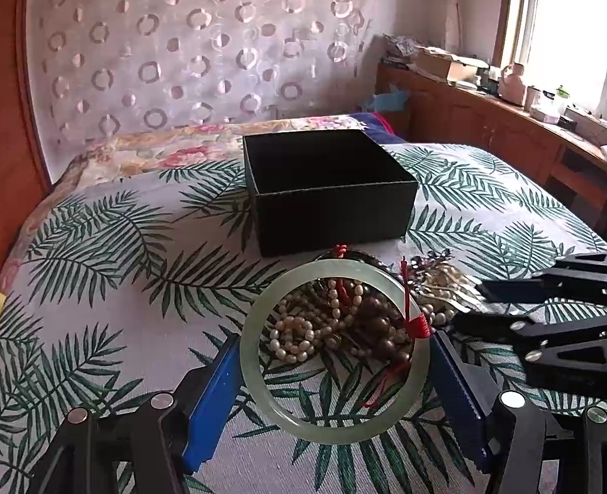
Can you tell how far pixel (130,477) is from the camera in inches? Answer in a sentence.
Pixel (130,477) lies at roughly 4.5 inches from the camera.
Can you tell how far pixel (310,83) is from the camera in inches? Answer in a sentence.
Pixel (310,83) lies at roughly 77.6 inches from the camera.
Can you tell how far pixel (456,57) is from the camera in inches? Answer in a sentence.
Pixel (456,57) lies at roughly 56.2 inches from the camera.
Can you tell how far pixel (271,307) is from the camera in inches? Answer in a sentence.
Pixel (271,307) lies at roughly 4.6 inches from the camera.
Can you tell how far pixel (352,30) is from the camera in inches? Answer in a sentence.
Pixel (352,30) lies at roughly 70.5 inches from the camera.
